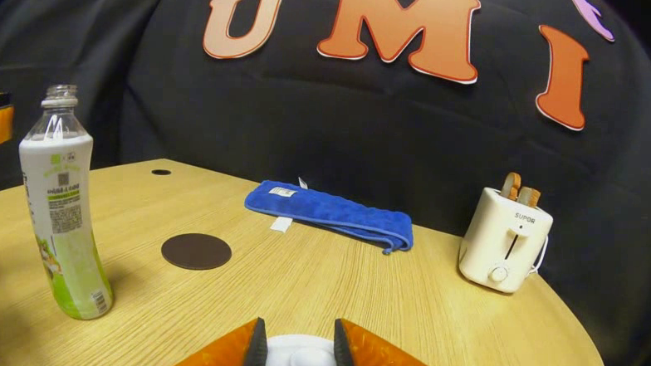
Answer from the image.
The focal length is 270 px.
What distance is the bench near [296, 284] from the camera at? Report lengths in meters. 0.27 meters
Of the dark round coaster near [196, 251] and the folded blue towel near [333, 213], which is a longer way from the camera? the folded blue towel
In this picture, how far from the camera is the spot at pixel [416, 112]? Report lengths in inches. 19 inches
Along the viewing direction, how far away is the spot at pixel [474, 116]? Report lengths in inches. 18 inches
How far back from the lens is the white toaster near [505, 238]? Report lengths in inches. 12 inches
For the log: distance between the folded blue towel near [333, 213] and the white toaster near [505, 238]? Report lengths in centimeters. 30 centimeters
